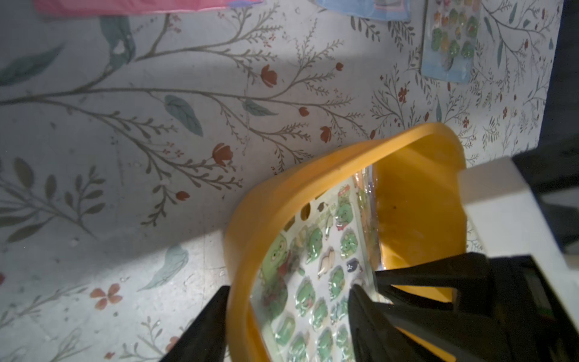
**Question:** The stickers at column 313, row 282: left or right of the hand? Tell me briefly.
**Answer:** Easy: right.

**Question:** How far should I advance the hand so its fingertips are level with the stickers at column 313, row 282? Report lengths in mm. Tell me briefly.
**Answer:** I'd say 19 mm.

